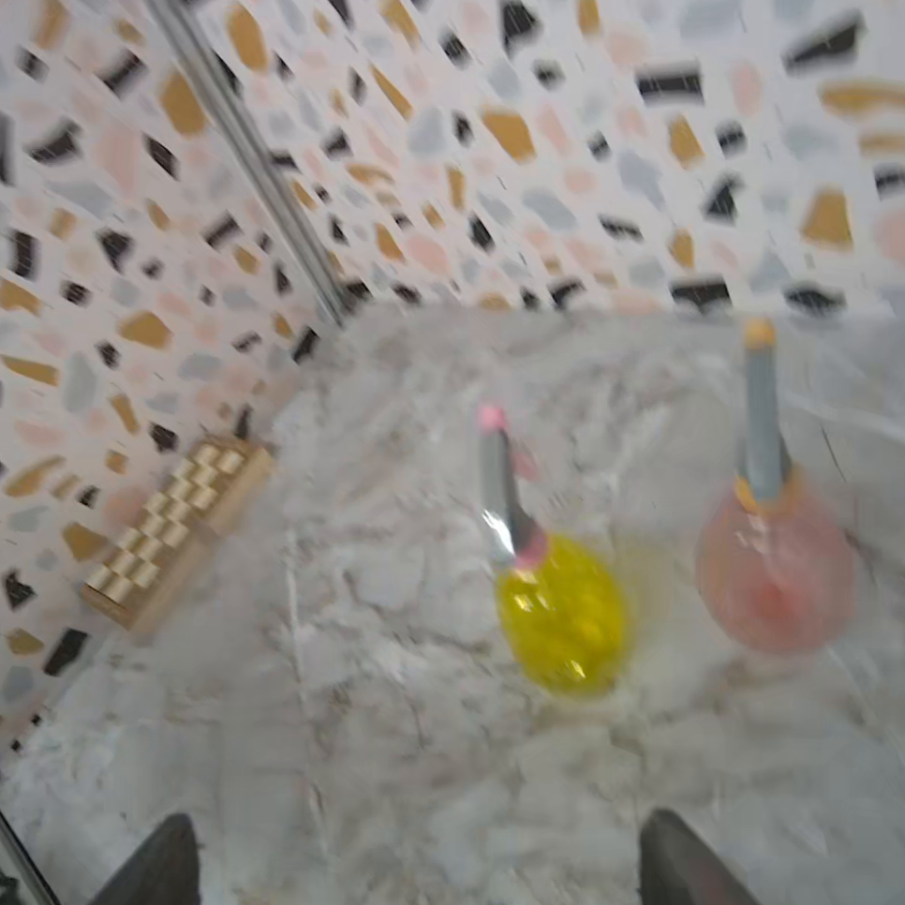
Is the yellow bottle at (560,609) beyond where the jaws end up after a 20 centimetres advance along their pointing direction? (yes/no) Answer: yes
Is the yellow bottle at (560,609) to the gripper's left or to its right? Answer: right
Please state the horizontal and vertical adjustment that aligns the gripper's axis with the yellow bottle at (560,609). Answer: 8.5 centimetres to the right / 15.0 centimetres down
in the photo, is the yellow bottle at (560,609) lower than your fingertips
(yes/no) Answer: no
